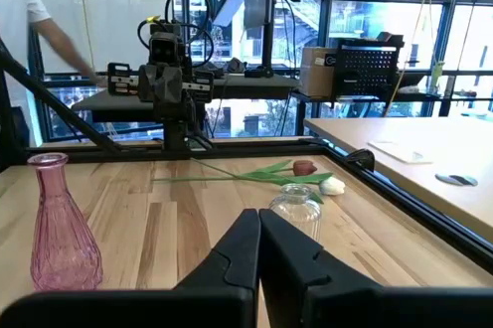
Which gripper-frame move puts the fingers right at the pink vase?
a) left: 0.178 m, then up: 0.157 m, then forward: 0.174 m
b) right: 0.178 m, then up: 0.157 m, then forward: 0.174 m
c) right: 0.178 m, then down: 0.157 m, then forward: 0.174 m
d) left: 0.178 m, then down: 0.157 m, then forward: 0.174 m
d
